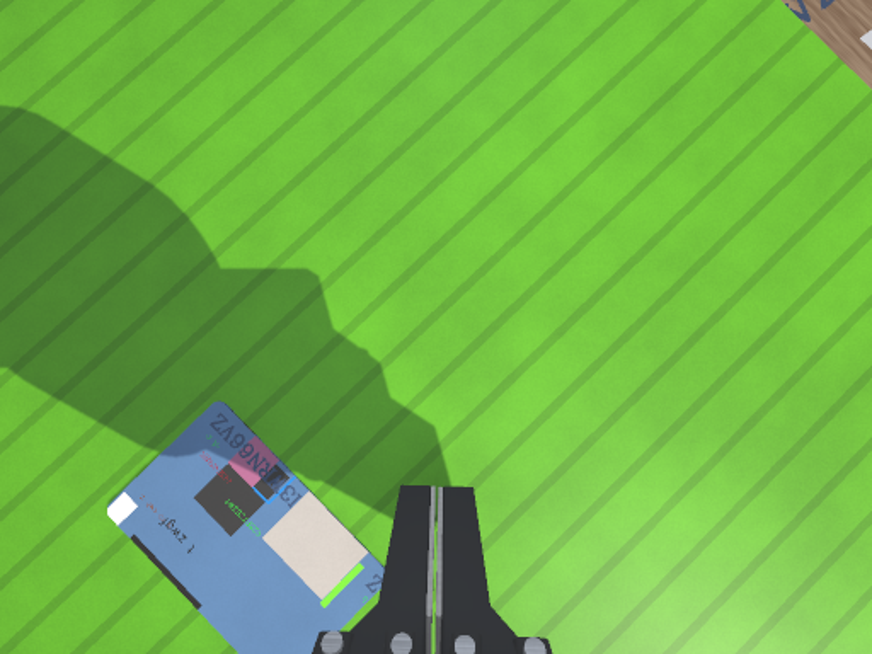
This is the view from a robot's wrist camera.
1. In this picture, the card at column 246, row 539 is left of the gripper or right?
left
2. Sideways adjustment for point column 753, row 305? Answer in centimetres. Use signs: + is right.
11.3
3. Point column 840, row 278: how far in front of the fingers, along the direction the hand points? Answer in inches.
2.1
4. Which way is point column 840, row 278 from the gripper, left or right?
right
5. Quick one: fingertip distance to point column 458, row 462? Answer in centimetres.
1.8
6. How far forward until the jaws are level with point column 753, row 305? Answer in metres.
0.047
